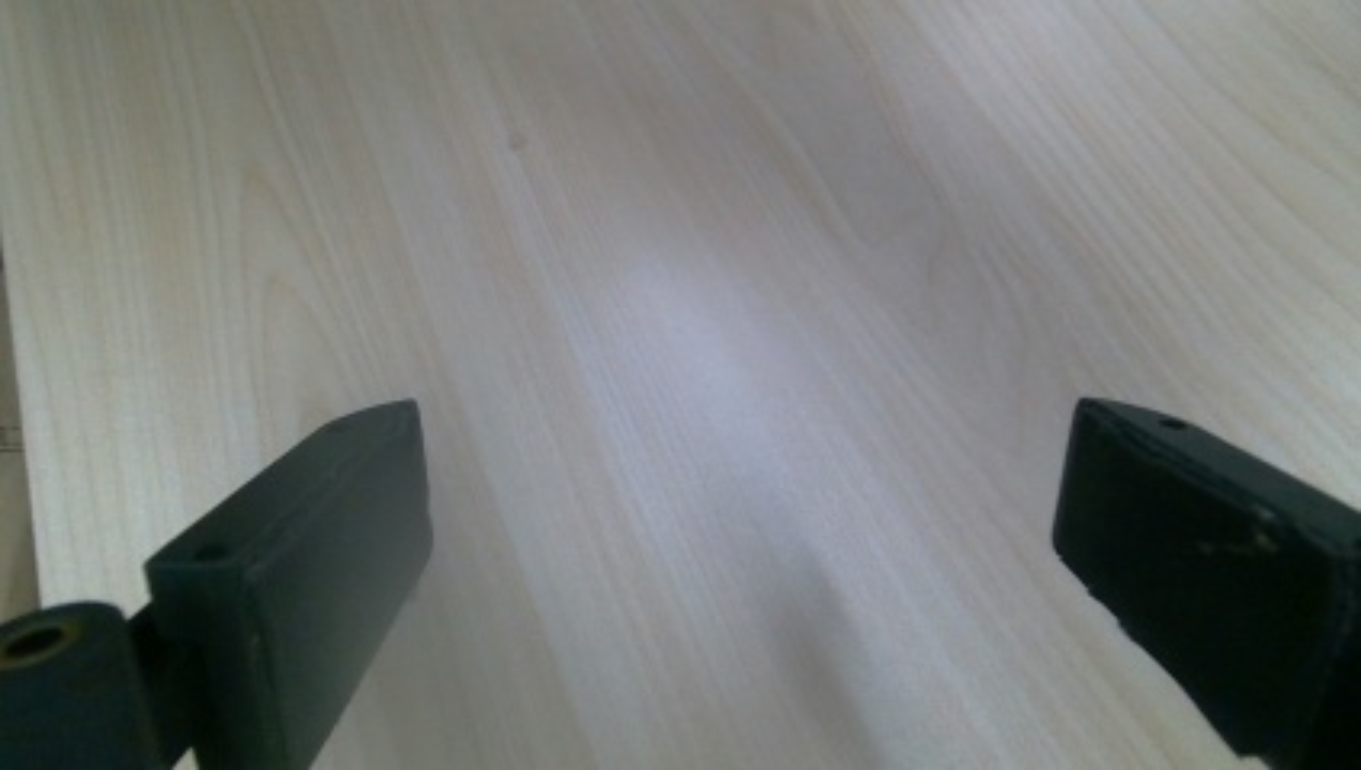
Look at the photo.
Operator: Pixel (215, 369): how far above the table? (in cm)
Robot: 0.0 centimetres
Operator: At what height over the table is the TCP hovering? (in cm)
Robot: 6.6 centimetres
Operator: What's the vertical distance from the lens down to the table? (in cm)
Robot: 17.3 centimetres
